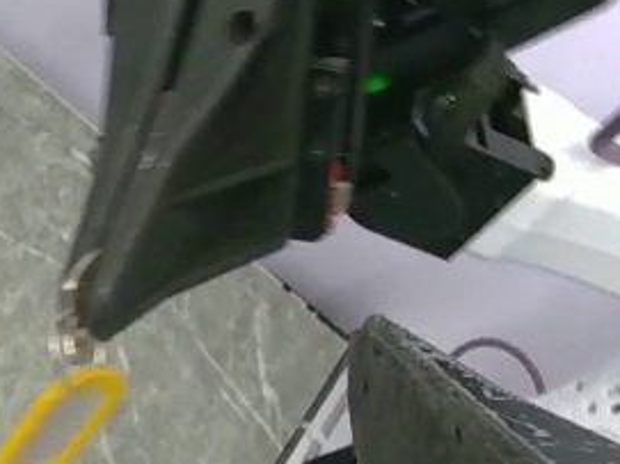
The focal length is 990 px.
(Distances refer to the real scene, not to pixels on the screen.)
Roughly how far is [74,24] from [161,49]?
2.367 feet

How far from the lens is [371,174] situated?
1.209 ft

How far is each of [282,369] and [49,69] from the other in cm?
37.5

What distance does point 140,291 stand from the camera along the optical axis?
224mm

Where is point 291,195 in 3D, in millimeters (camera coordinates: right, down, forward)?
(-6, -10, 274)

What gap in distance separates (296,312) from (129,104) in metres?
0.70

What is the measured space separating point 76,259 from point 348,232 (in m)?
0.71

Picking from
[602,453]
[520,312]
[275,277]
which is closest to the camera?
[602,453]

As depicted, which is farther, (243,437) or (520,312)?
(520,312)

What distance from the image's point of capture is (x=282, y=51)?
0.831 feet

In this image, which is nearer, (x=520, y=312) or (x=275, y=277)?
(x=520, y=312)

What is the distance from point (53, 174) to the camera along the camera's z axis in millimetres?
866

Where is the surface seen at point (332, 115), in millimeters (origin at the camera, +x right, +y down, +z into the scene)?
(5, -31, 269)

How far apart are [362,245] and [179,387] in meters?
0.23

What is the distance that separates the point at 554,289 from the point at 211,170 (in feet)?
2.22

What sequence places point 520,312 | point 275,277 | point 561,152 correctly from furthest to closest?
1. point 275,277
2. point 520,312
3. point 561,152

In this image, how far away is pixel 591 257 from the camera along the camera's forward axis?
16.91 inches

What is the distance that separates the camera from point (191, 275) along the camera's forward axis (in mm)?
244

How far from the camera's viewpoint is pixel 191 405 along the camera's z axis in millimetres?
802

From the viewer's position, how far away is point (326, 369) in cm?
91.0

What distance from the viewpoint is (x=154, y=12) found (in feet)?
0.80

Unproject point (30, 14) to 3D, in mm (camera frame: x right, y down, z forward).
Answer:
(-272, -213, 931)

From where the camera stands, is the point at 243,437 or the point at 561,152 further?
the point at 243,437
